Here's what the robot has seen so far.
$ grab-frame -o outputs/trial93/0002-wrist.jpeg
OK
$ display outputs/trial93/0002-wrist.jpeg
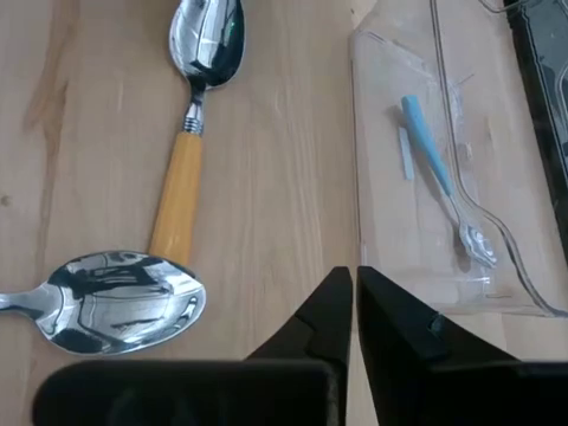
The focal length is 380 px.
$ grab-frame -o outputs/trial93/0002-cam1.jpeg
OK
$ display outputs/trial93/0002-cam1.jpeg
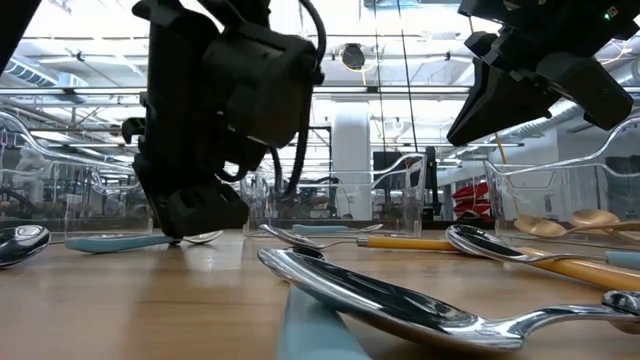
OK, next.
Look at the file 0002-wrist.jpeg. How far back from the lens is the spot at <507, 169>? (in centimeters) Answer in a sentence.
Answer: By my estimate, the spot at <507, 169> is 38.9 cm from the camera.
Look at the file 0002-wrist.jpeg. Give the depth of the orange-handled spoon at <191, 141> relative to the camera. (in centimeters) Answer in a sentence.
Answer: The camera's distance to the orange-handled spoon at <191, 141> comes out to 20.1 cm.
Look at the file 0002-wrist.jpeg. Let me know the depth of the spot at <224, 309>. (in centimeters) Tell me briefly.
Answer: The spot at <224, 309> sits 19.3 cm from the camera.
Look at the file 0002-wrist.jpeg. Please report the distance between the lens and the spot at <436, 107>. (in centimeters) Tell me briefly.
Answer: The camera depth at the spot at <436, 107> is 34.4 cm.
